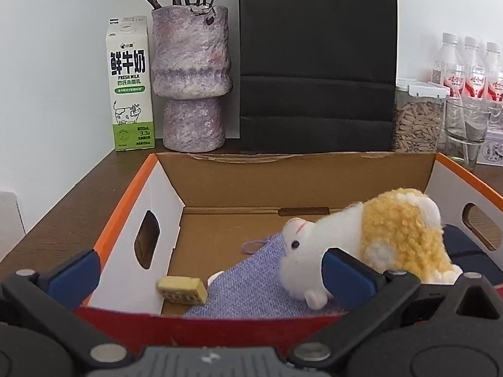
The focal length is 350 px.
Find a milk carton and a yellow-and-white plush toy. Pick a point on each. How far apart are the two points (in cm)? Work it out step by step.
Milk carton: at (127, 46), depth ≈ 55.0 cm
Yellow-and-white plush toy: at (394, 231), depth ≈ 18.2 cm
Difference across the image ≈ 34.5 cm
Depth difference = 55.0 - 18.2 = 36.8 cm
Total distance = √(difference across the image² + depth difference²) = √(34.5² + 36.8²) = 50.4 cm
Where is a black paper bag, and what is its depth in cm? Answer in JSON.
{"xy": [319, 23], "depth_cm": 49.1}
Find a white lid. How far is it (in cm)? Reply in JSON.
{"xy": [417, 88], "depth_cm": 49.1}
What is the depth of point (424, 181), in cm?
36.1
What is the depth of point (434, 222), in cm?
17.8
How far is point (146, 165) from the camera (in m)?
0.333
